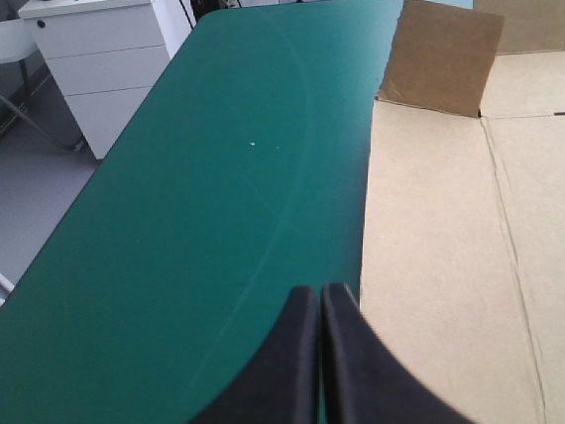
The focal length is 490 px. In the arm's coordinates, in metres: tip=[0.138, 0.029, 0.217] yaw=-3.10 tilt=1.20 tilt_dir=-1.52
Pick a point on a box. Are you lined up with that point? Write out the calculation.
Box: at (499, 265)
Going straight down, the gripper lands: below the picture
Error right in the picture ≈ 0.116 m
Error up in the picture ≈ 0.140 m
Picture right, in the arm's axes = (cos(yaw), sin(yaw)) = (cos(-3.10), sin(-3.10)) = (-0.999, -0.042)
Picture up, in the arm's axes = (-sin(yaw), cos(yaw)) = (0.042, -0.999)
Move = error right × picture right + error up × picture up = 0.116 × (-0.999, -0.042) + 0.140 × (0.042, -0.999) = (-0.110, -0.145) m
Goal = tip + move = (0.138, 0.029) + (-0.110, -0.145) = (0.028, -0.116) m
Distance to move = √((-0.110)² + (-0.145)²) = 0.182 m
Lined up (within 0.02 m)? 0.182 ≥ 0.02, so no
